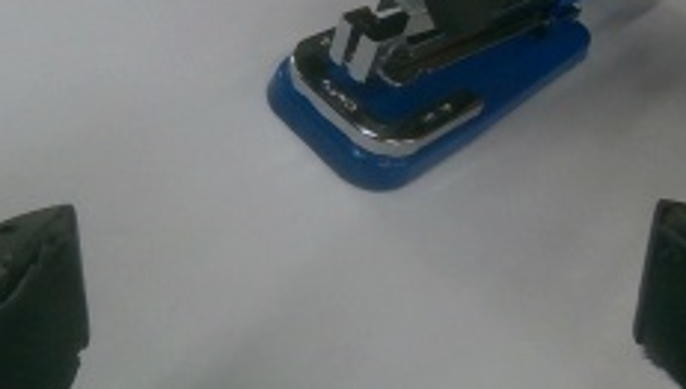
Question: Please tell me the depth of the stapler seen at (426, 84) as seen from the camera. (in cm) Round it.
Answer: 21

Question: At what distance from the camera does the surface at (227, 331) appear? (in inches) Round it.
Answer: 6

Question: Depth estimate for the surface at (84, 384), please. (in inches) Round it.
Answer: 5

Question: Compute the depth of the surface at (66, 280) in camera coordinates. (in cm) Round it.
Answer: 8

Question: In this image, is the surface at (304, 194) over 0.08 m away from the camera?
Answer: yes

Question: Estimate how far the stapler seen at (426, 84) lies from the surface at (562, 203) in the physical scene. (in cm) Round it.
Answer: 6

